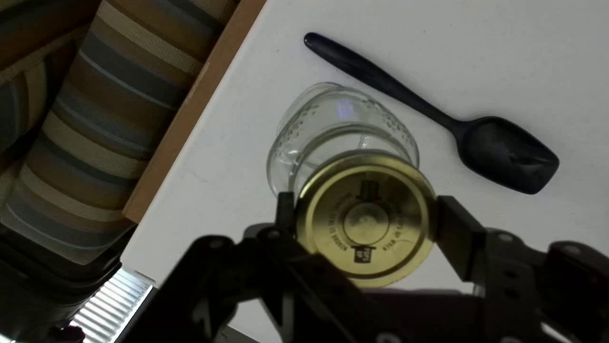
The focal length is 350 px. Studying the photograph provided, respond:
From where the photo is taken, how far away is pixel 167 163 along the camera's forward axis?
14.43 inches

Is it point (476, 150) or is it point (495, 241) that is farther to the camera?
point (476, 150)

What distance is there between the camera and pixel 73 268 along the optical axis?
24.49 inches

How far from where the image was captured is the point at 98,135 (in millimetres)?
374

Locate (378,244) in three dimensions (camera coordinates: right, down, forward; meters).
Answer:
(0.033, 0.032, 0.155)

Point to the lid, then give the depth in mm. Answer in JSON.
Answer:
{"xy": [366, 224], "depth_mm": 154}

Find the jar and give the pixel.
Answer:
(342, 109)

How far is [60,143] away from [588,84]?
0.533 metres

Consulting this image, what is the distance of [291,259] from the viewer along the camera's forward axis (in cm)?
10.0

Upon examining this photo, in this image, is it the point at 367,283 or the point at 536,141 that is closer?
the point at 367,283

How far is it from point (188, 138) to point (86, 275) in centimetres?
47.6

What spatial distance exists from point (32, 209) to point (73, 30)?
0.211m

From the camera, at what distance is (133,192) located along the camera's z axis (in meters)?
0.388

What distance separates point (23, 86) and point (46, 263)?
381 mm

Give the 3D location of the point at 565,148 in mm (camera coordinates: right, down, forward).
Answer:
(251, -23, 337)

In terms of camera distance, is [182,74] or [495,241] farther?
[182,74]

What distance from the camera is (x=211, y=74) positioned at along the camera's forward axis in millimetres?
346

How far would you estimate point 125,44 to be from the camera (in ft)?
1.117

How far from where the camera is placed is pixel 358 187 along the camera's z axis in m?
0.152
